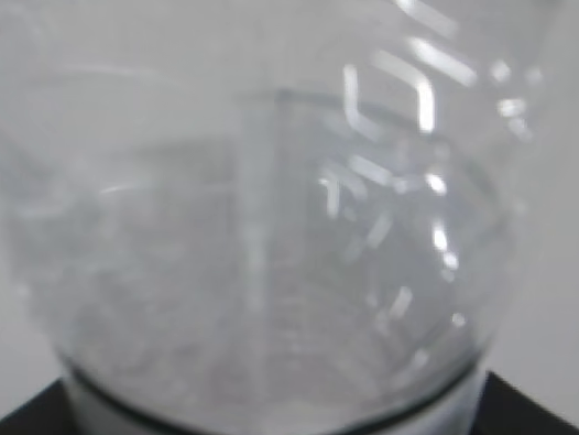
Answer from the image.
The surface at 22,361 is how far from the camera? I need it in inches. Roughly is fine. 14 inches from the camera.
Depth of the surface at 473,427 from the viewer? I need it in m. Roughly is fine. The depth is 0.08 metres.
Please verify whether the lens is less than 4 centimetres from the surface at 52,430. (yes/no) no
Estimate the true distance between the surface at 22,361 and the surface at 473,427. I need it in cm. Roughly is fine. ~36 centimetres
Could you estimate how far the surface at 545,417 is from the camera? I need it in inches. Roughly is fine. It's 3 inches away.
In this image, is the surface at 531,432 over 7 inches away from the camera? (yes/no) no
